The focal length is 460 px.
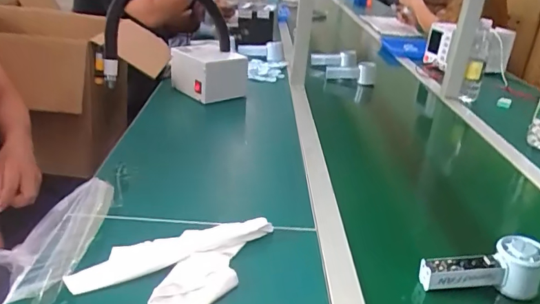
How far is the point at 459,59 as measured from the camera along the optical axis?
1.35 m

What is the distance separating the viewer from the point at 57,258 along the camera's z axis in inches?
21.49

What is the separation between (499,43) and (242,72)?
1065 mm

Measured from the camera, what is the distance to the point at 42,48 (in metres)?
0.97

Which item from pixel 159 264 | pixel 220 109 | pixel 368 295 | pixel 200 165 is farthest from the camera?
pixel 368 295

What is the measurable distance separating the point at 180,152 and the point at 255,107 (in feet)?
0.77

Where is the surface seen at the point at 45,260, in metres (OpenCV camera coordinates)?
(-0.264, 0.128, 0.543)

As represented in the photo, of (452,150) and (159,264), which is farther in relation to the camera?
(452,150)

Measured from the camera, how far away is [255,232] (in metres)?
0.62

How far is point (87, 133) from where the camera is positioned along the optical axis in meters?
1.11

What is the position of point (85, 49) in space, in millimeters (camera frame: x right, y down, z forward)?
(-388, -214, 957)

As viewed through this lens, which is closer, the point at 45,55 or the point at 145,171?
the point at 45,55

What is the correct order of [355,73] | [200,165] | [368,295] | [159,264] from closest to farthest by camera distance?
[159,264] < [200,165] < [355,73] < [368,295]

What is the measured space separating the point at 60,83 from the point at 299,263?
70.2 centimetres

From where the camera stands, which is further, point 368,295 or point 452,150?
point 368,295

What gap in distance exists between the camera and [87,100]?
1.03m

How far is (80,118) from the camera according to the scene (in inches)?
41.41

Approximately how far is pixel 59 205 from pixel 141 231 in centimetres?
17.1

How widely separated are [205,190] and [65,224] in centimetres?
65.1

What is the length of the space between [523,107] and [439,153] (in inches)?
10.84

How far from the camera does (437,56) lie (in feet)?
5.26

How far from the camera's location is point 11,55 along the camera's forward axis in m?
1.02

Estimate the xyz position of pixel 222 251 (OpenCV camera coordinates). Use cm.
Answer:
(-5.9, 12.5, 57.8)
